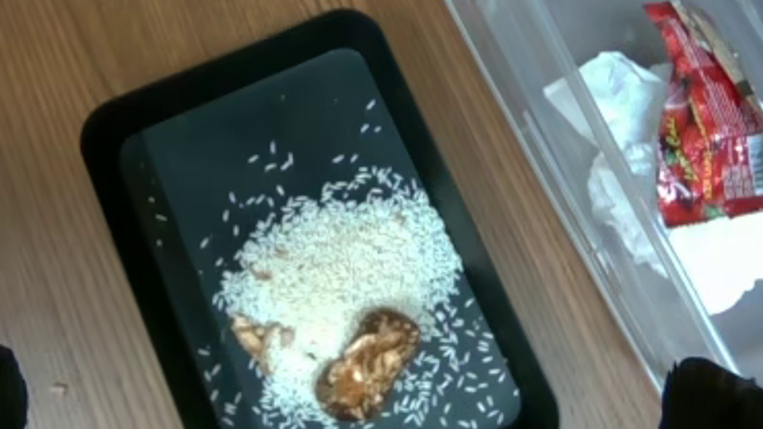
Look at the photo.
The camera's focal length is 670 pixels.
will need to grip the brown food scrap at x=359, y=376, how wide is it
33 millimetres
